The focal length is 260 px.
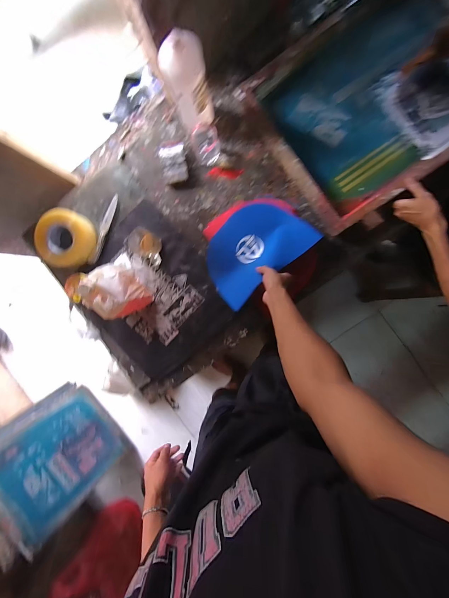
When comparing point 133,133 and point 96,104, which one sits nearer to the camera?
point 133,133

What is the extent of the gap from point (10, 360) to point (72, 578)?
1.11 m

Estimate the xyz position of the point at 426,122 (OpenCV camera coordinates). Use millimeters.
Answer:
(515, -449, 660)

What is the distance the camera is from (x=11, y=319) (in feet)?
5.01

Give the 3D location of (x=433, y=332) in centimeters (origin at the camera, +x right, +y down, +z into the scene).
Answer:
(98.2, 15.5, 121.4)

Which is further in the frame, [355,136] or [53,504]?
[53,504]

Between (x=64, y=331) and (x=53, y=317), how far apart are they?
0.11 metres

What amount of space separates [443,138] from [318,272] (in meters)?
0.46

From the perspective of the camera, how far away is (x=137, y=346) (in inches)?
30.75

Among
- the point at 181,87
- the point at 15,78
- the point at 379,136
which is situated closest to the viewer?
the point at 181,87

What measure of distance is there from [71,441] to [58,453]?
0.07 m

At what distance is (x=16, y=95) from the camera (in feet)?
4.90

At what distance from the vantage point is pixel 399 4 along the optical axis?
64.1 cm

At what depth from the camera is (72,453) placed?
49.21 inches

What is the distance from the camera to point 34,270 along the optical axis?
1.62 m

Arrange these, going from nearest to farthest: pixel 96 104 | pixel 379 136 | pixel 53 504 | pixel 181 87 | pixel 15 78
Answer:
pixel 181 87
pixel 379 136
pixel 53 504
pixel 15 78
pixel 96 104

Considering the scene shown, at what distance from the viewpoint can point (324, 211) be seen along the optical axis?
68.9cm

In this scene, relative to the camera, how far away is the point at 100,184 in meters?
0.76

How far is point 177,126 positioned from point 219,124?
11.8 centimetres

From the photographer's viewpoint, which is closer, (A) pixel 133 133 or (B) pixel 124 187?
(B) pixel 124 187

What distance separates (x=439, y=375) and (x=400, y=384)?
0.574 feet

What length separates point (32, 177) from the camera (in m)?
0.75

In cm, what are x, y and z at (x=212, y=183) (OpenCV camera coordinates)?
(-3.4, -32.6, 73.0)
